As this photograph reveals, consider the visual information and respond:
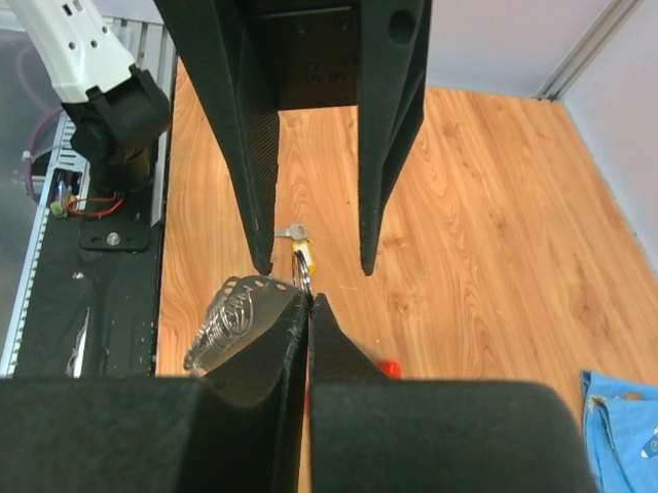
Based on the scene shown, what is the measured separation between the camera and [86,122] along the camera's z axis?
1.321 feet

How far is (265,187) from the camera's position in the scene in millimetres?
162

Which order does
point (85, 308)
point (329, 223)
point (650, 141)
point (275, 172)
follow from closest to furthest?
point (275, 172) < point (85, 308) < point (329, 223) < point (650, 141)

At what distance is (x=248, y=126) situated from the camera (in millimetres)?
148

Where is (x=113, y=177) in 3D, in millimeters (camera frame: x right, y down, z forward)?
(-233, -75, 476)

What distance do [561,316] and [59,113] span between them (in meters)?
0.702

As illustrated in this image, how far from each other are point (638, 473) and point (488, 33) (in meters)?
0.692

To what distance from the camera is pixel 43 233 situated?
469mm

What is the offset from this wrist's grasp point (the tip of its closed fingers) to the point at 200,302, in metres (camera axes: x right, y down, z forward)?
(-0.131, 0.042, 0.327)

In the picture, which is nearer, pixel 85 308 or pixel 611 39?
pixel 85 308

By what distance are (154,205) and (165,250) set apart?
0.061 meters

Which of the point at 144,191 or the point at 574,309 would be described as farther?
the point at 574,309

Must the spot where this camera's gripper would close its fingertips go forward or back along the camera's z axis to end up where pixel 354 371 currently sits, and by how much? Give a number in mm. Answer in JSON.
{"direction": "back", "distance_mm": 68}

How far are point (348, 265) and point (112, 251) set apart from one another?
26.8 cm

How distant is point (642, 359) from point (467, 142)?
0.399 m

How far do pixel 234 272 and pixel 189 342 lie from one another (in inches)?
3.66

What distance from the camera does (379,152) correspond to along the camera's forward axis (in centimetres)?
14.0

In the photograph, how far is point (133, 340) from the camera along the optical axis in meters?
0.438

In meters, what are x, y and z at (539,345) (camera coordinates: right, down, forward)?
(0.264, 0.125, 0.555)

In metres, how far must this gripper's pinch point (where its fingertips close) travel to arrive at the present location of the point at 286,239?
0.397

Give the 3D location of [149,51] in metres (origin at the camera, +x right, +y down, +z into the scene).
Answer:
(-0.268, -0.291, 0.654)

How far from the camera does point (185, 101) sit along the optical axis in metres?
0.619

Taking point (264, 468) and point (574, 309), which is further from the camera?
point (574, 309)

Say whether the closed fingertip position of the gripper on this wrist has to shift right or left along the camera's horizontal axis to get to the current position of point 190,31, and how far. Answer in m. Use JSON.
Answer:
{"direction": "left", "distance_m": 0.035}

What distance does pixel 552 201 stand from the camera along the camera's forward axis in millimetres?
700

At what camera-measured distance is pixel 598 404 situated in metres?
0.514

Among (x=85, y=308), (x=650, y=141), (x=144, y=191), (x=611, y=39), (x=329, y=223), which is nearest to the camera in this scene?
(x=85, y=308)
